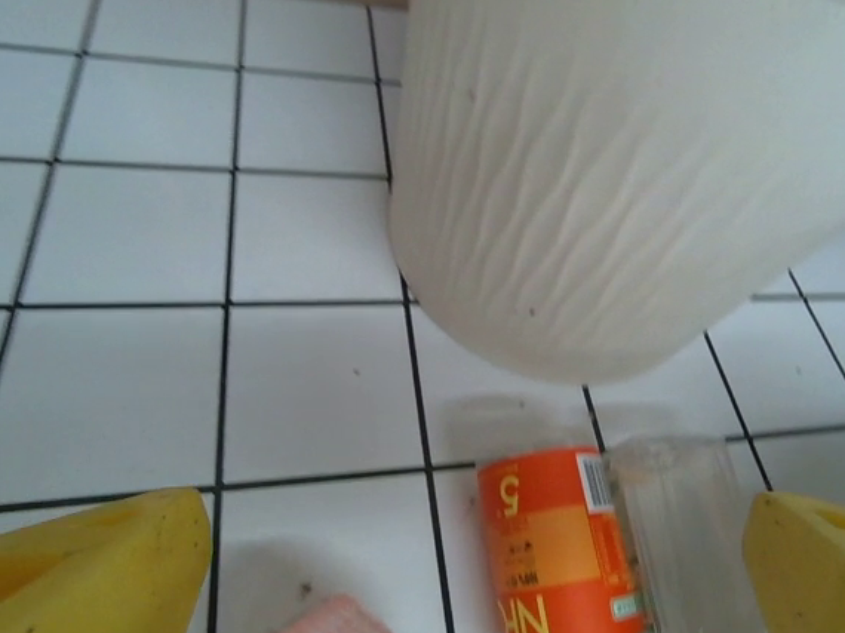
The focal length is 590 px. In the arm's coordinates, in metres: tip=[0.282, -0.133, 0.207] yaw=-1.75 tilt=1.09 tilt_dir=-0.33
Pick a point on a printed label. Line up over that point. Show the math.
Printed label: pixel (562, 577)
Spot straight below the gripper: (369, 624)
Error right in the image: about 0.074 m
Error up in the image: about 0.018 m
Image right, in the arm's axes = (cos(yaw), sin(yaw)) = (cos(-1.75), sin(-1.75)) = (-0.178, -0.984)
Image up, in the arm's axes = (-sin(yaw), cos(yaw)) = (0.984, -0.178)
Move = error right * image right + error up * image up = 0.074 * (-0.178, -0.984) + 0.018 * (0.984, -0.178) = (0.005, -0.076) m
New position = tip + move = (0.282, -0.133) + (0.005, -0.076) = (0.287, -0.209) m
Length of the move = sqrt(0.005^2 + (-0.076)^2) = 0.076 m
Lined up before the move (within 0.02 m)? 0.076 >= 0.02, so no
